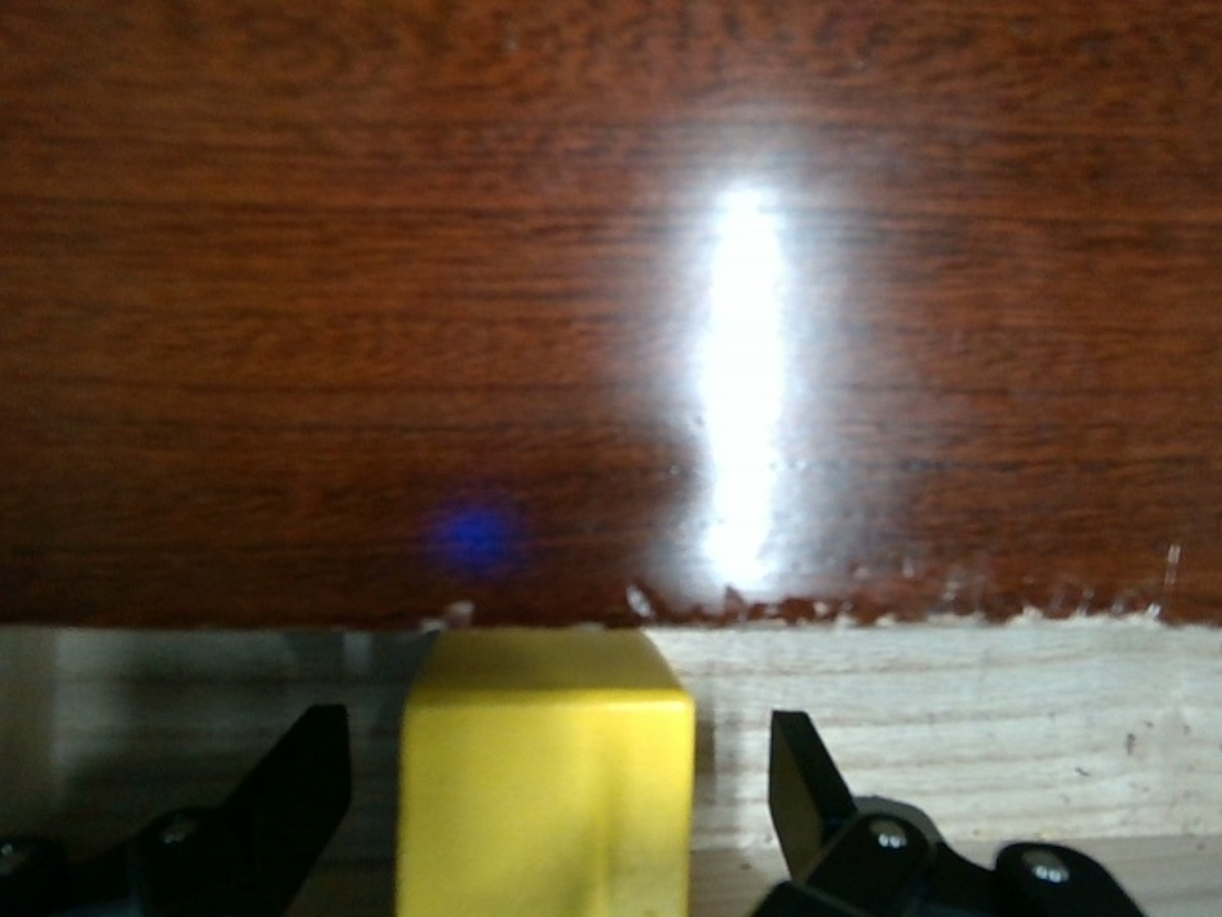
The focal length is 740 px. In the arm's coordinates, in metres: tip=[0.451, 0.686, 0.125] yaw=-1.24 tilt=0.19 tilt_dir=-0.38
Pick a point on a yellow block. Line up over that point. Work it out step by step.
Yellow block: at (548, 740)
Spot straight below the gripper: (567, 730)
Offset right in the image ≈ -0.006 m
Offset up in the image ≈ 0.014 m
Image right, in the arm's axes = (cos(yaw), sin(yaw)) = (cos(-1.24), sin(-1.24)) = (0.325, -0.946)
Image up, in the arm's axes = (-sin(yaw), cos(yaw)) = (0.946, 0.325)
Move = offset right × image right + offset up × image up = -0.006 × (0.325, -0.946) + 0.014 × (0.946, 0.325) = (0.011, 0.010) m
New position = tip + move = (0.451, 0.686) + (0.011, 0.010) = (0.462, 0.696) m
Distance to move = √(0.011² + 0.010²) = 0.015 m
Already lined up (within 0.02 m)? 0.015 < 0.02, so yes
